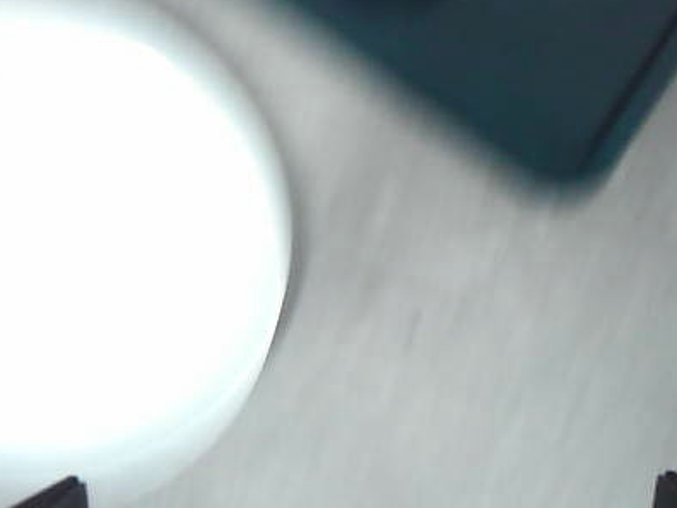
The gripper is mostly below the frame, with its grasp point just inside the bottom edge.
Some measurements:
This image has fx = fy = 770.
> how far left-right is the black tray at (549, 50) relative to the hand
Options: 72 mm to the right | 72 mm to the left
72 mm to the right
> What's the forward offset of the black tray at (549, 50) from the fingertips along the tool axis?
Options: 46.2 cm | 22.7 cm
22.7 cm
